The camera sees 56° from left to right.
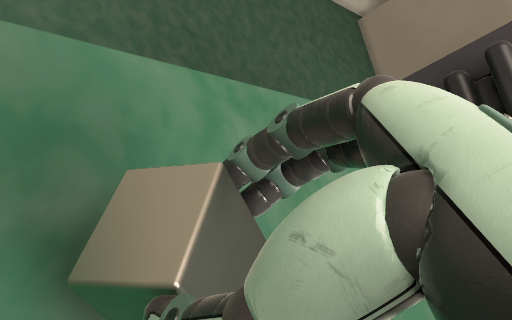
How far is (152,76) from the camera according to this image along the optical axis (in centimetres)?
27.0

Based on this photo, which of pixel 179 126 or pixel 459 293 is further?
pixel 179 126

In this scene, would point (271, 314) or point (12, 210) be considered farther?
point (12, 210)

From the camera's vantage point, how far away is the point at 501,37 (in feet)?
1.57

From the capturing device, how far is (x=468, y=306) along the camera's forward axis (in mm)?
61

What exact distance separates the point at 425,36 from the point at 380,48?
233 millimetres

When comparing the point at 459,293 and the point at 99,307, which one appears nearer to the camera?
the point at 459,293

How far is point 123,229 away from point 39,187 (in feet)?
0.22

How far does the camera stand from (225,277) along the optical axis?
156mm

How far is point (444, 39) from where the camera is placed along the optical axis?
220.2cm

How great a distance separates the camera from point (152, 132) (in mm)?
255

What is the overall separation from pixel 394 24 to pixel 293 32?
0.67 metres

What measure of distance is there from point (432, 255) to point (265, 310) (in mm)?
33

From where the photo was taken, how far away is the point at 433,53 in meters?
2.23

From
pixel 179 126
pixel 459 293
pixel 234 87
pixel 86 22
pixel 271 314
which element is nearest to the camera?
pixel 459 293

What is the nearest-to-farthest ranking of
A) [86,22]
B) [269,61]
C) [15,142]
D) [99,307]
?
[99,307]
[15,142]
[86,22]
[269,61]

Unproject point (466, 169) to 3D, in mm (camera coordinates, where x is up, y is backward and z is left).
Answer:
(-1, -72, -31)

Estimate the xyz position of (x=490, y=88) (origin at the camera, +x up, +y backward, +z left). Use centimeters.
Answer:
(6.7, -45.0, -21.9)

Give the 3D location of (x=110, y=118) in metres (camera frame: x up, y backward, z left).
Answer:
(0.021, -0.239, 0.072)

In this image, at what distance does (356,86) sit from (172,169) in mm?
72

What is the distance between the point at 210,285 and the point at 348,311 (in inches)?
2.91

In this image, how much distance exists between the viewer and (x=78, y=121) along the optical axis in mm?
225

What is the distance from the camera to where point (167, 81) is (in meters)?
0.28
